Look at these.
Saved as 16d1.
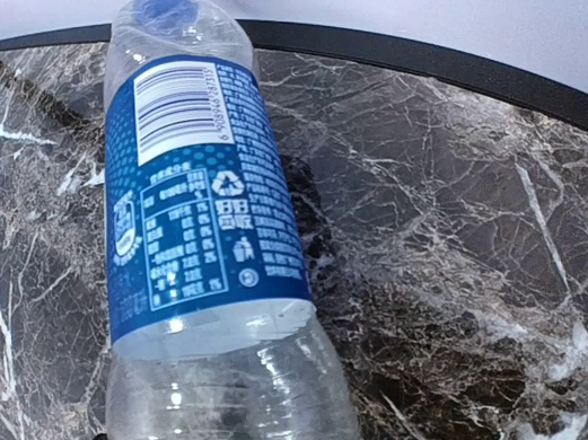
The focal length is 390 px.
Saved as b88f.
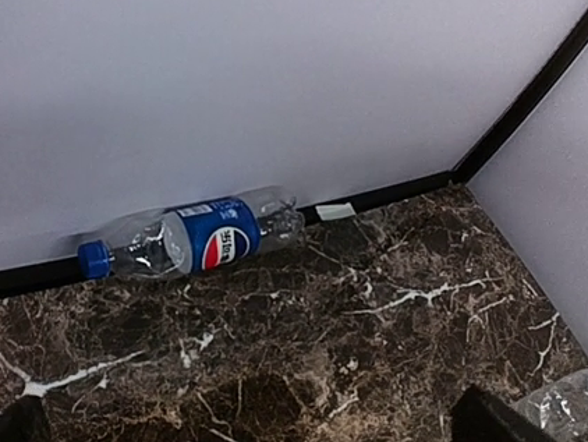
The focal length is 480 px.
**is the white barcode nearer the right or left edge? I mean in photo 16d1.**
left

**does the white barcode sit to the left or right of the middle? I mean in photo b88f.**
left

